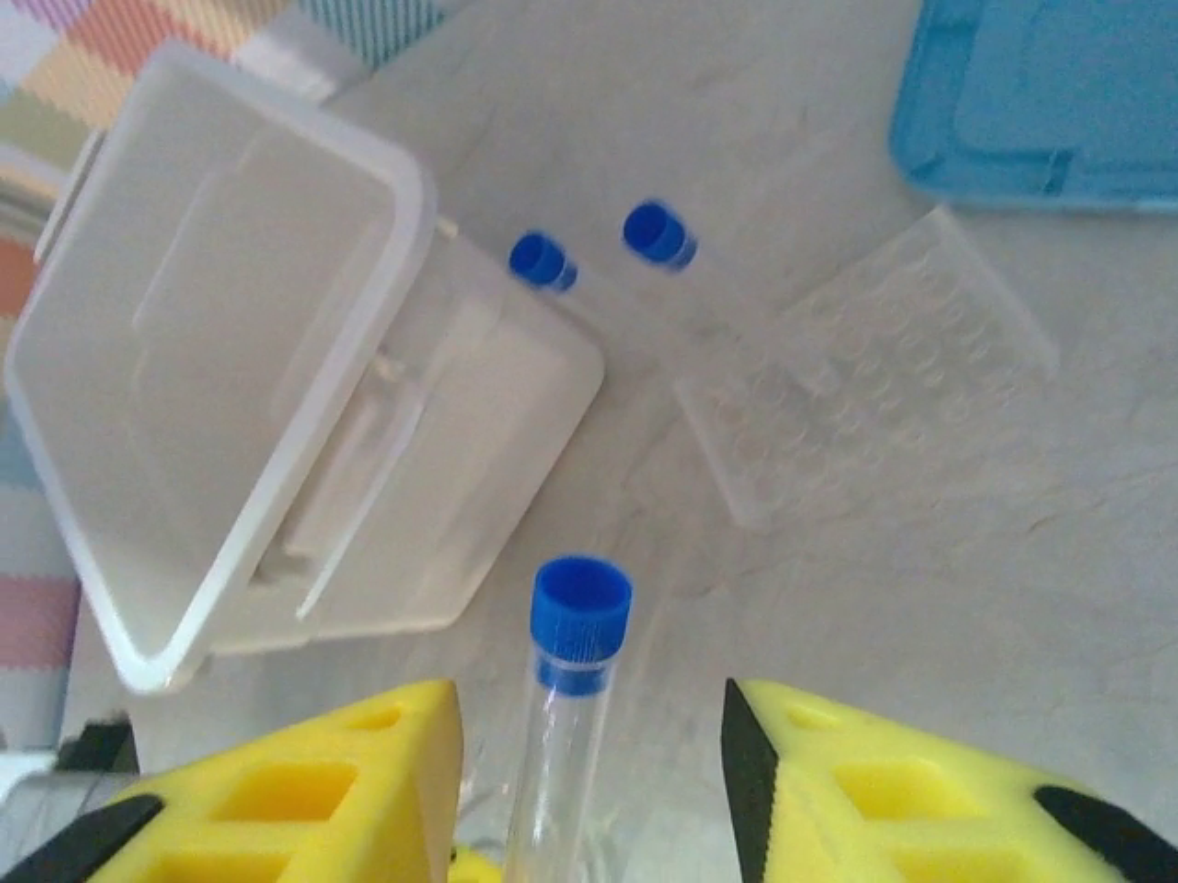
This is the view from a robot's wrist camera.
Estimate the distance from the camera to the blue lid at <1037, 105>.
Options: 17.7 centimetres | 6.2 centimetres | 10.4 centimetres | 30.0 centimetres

30.0 centimetres

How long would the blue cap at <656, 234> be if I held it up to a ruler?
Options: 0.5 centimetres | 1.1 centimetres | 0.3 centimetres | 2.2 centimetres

2.2 centimetres

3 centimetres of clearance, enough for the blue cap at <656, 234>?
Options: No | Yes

Yes

